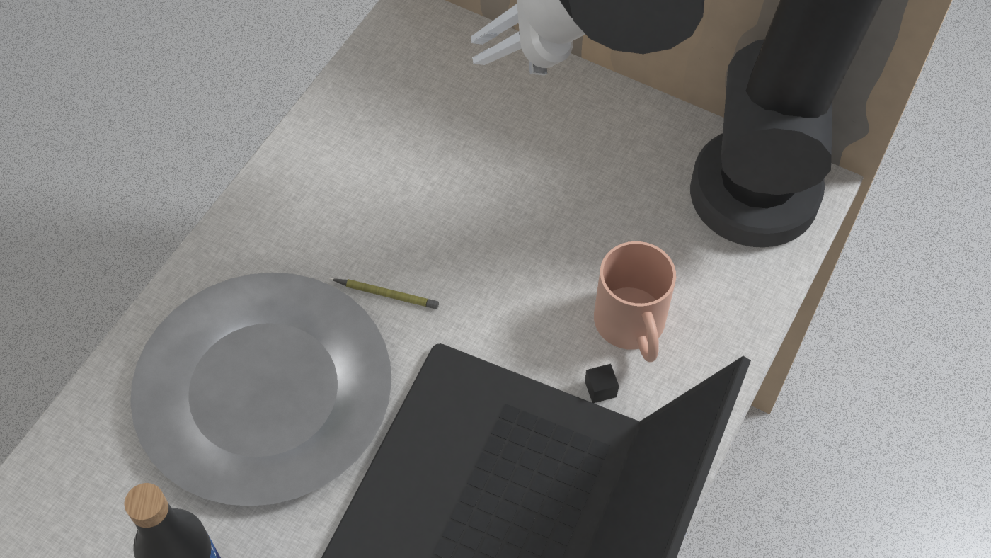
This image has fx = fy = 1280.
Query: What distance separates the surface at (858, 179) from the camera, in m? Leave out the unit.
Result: 1.43
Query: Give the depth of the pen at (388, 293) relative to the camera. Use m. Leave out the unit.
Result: 1.34
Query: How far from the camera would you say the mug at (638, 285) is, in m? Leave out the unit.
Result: 1.34
